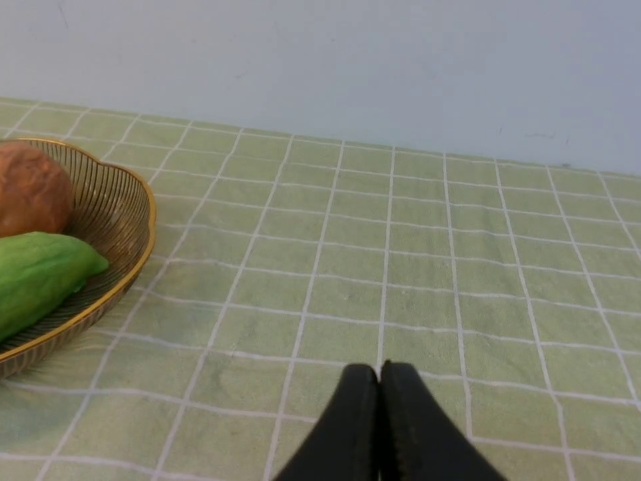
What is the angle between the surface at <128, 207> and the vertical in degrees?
31°
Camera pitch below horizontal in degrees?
36°
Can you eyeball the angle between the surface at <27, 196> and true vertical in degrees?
34°
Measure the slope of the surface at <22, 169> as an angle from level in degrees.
35°
